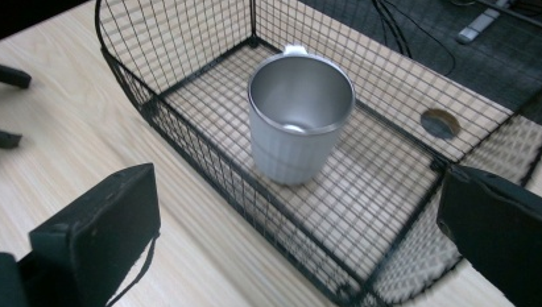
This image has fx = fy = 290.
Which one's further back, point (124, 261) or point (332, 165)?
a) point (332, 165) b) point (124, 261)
a)

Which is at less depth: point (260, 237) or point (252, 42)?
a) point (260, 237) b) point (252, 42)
a)

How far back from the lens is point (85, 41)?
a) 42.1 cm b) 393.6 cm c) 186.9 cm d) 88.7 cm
a)

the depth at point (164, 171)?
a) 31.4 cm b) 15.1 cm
a)

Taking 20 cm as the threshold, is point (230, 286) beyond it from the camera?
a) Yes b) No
a)

